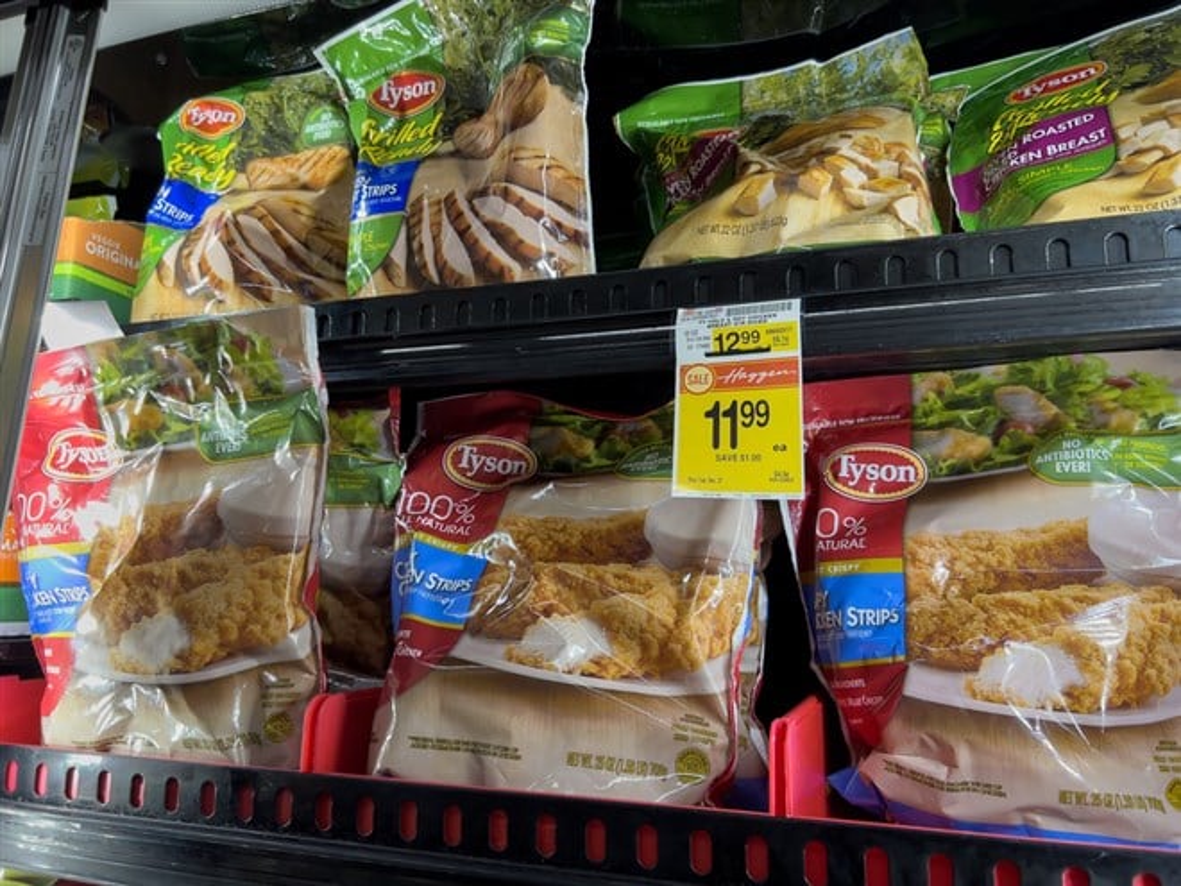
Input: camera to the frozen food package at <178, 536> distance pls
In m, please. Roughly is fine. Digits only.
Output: 0.83
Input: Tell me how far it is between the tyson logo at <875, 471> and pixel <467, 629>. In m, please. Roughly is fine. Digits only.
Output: 0.27
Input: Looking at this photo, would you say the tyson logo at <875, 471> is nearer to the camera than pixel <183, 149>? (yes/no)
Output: yes
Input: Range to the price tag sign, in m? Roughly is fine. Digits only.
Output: 0.70
